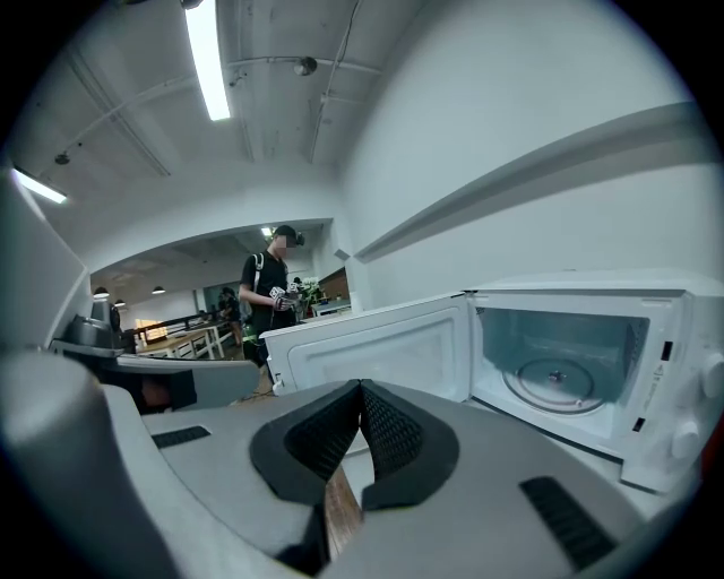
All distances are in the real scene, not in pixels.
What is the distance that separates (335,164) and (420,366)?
333.6cm

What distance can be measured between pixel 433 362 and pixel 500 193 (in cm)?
103.2

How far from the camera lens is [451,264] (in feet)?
3.814

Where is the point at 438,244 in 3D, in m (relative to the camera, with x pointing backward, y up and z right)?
(-1.247, 0.382, 0.588)

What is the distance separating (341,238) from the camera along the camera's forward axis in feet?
8.424

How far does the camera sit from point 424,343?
0.920ft

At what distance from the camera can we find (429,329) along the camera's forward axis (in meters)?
0.280

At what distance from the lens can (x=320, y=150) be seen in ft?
7.227

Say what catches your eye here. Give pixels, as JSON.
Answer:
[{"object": "glass turntable", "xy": [556, 378]}]

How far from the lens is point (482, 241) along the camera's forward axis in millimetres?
906

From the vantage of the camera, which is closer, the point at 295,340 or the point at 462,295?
the point at 295,340

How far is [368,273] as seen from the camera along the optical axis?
8.286 feet

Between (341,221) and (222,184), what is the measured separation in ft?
6.391

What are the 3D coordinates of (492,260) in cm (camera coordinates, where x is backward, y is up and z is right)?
(-87.0, 19.7, 77.1)

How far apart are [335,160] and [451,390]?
336.4cm

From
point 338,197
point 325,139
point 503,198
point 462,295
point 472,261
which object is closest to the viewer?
point 462,295

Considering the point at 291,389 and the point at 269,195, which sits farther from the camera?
the point at 269,195

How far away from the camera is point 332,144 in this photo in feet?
6.873
